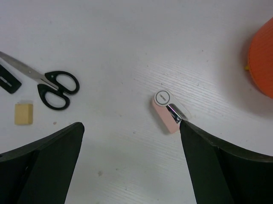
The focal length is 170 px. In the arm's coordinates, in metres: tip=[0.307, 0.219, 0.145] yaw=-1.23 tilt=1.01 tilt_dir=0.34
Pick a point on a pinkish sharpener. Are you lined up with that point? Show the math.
Pinkish sharpener: pixel (168, 111)
Spot straight below the gripper: (134, 125)
Gap right in the picture ~ 0.052 m
Gap up in the picture ~ 0.020 m
Picture right, in the arm's axes = (cos(yaw), sin(yaw)) = (cos(-1.23), sin(-1.23)) = (0.334, -0.942)
Picture up, in the arm's axes = (-sin(yaw), cos(yaw)) = (0.942, 0.334)
Move = gap right * picture right + gap up * picture up = 0.052 * (0.334, -0.942) + 0.020 * (0.942, 0.334) = (0.036, -0.042) m
New position = tip + move = (0.307, 0.219) + (0.036, -0.042) = (0.343, 0.177) m
Length of the move = sqrt(0.036**2 + (-0.042)**2) = 0.055 m
Lined up (within 0.02 m)? 0.055 >= 0.02, so no
